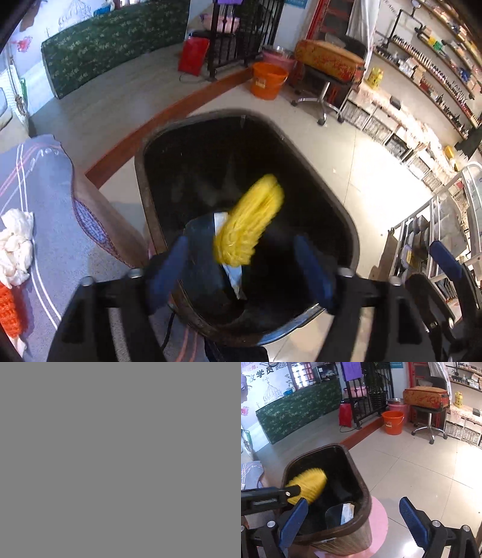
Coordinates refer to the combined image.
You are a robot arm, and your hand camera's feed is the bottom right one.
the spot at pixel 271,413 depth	1.58 m
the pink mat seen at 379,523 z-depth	0.43 m
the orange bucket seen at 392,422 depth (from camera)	1.39 m
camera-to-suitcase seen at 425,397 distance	1.00 m
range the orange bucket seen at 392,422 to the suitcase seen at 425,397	0.52 m
